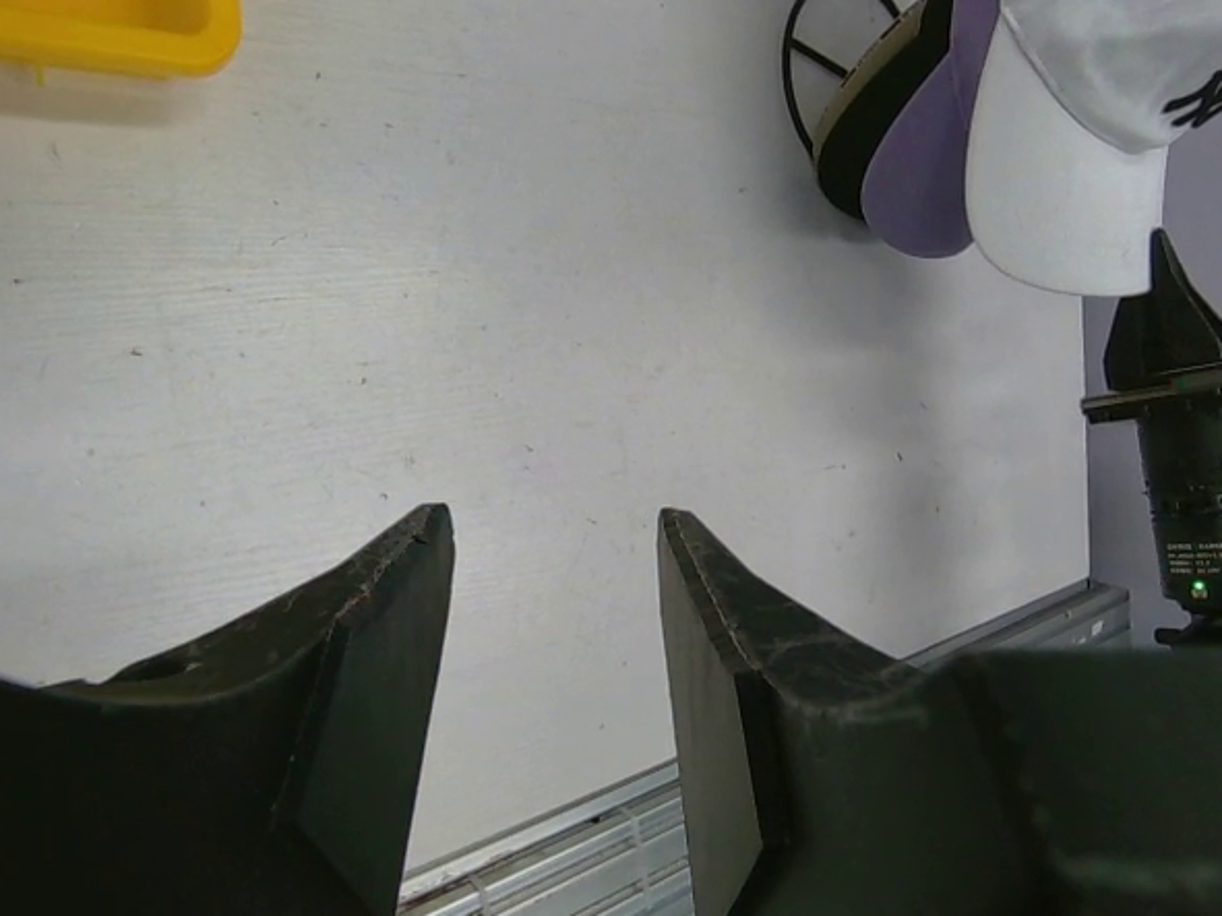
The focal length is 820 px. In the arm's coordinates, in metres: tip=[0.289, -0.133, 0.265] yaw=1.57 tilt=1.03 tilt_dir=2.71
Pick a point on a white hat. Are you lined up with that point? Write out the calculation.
White hat: at (1123, 44)
Where the gripper would land, going straight down: (253, 479)
Error right in the image ≈ 0.313 m
Error up in the image ≈ 0.189 m
Image right, in the arm's axes = (cos(yaw), sin(yaw)) = (cos(1.57), sin(1.57)) = (0.001, 1.000)
Image up, in the arm's axes = (-sin(yaw), cos(yaw)) = (-1.000, 0.001)
Move = error right × image right + error up × image up = 0.313 × (0.001, 1.000) + 0.189 × (-1.000, 0.001) = (-0.189, 0.313) m
New position = tip + move = (0.289, -0.133) + (-0.189, 0.313) = (0.100, 0.180) m
Distance to move = √((-0.189)² + 0.313²) = 0.366 m
Lined up (within 0.02 m)? 0.366 ≥ 0.02, so no
